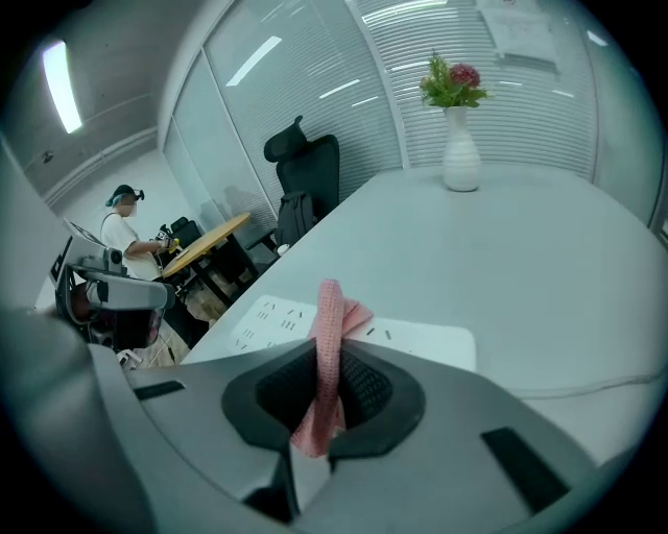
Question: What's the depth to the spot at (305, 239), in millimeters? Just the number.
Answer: 370

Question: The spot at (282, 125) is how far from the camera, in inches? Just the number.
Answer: 31.9

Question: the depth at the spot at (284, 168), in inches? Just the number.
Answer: 36.4

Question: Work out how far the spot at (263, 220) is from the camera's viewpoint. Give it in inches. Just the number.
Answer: 61.2

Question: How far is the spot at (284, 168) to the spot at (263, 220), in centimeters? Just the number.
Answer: 76.6

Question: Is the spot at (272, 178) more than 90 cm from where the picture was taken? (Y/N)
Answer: Y

